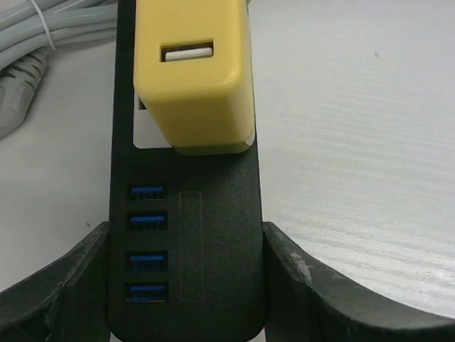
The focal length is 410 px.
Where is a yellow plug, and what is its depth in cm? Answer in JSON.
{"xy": [192, 60], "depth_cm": 9.0}
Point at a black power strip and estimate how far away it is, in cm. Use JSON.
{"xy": [187, 288], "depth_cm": 12.1}
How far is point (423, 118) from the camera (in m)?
0.19
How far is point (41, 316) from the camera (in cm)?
7.1
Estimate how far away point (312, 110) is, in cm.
19.4
